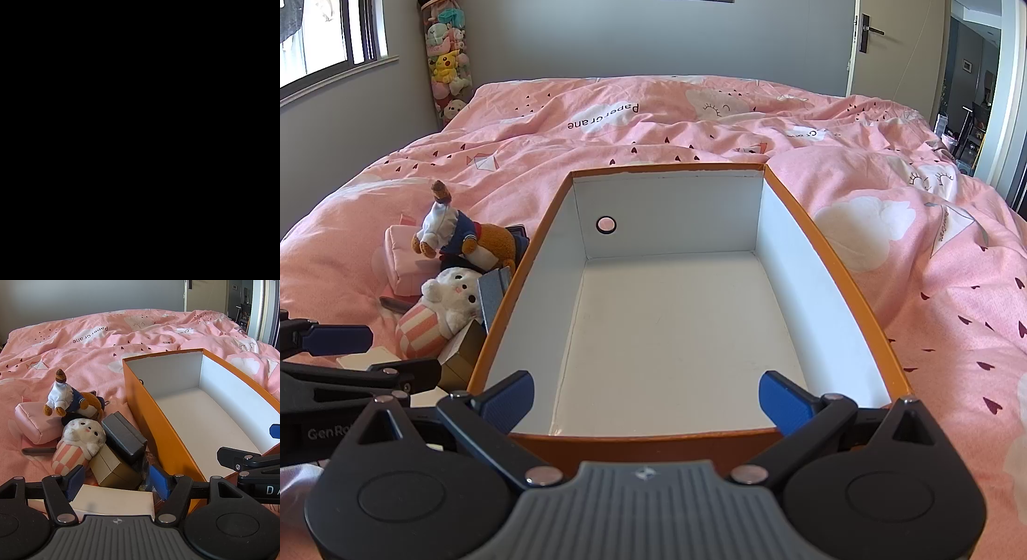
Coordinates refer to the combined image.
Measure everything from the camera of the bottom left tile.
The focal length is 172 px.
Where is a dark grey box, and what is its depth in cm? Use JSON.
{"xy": [123, 436], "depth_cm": 25.8}
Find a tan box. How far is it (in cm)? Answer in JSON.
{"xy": [114, 469], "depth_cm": 22.5}
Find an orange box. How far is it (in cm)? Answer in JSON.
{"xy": [153, 421], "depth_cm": 24.2}
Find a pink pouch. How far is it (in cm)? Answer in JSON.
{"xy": [33, 421], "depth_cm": 26.8}
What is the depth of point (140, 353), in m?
0.55
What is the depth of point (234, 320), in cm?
323.6
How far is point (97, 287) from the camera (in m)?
1.47
